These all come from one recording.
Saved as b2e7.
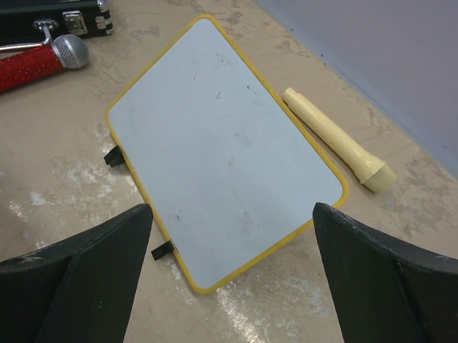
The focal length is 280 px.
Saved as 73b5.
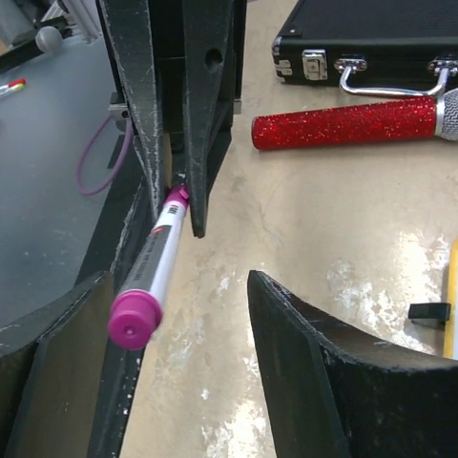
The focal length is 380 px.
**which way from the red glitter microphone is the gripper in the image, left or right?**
left

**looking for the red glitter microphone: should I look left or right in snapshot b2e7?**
left

